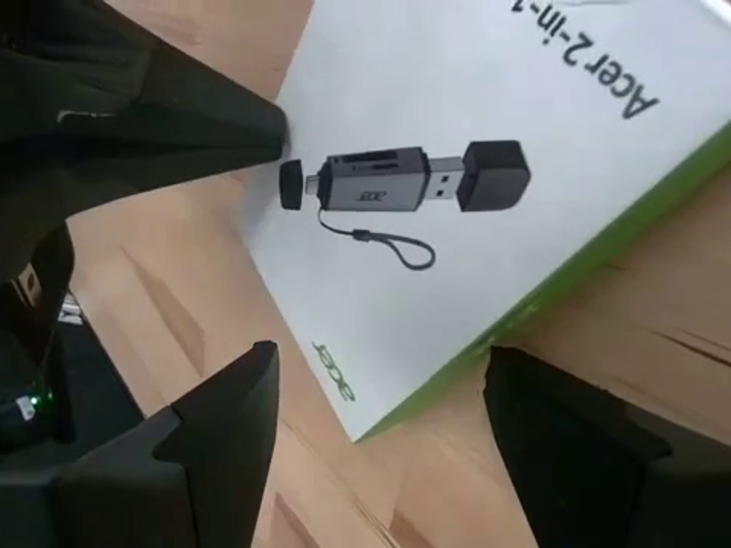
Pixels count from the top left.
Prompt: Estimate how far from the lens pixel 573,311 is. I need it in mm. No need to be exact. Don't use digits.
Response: ninety-nine millimetres

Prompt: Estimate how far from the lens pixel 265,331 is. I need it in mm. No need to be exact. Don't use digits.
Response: one hundred ninety-three millimetres

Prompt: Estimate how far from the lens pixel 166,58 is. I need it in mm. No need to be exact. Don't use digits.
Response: one hundred eighteen millimetres

